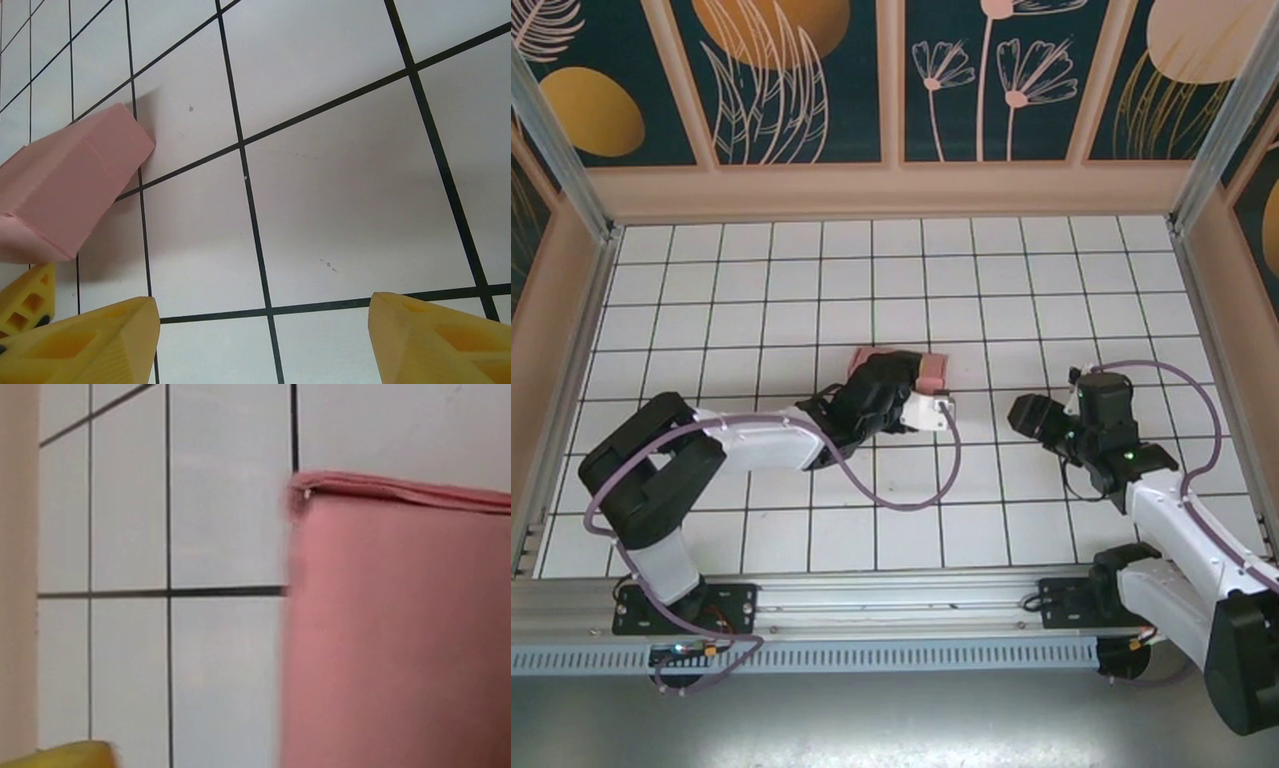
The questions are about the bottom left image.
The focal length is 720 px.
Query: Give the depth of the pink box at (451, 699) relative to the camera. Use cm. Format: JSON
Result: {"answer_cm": 8.4}
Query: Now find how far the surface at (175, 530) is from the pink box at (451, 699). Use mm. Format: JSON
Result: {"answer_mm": 249}
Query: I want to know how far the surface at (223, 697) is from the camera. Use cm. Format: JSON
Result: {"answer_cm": 28.9}
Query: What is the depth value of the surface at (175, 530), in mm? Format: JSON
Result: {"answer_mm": 324}
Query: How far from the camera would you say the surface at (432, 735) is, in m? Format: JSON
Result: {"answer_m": 0.085}
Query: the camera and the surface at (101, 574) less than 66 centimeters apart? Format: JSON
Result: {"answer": true}
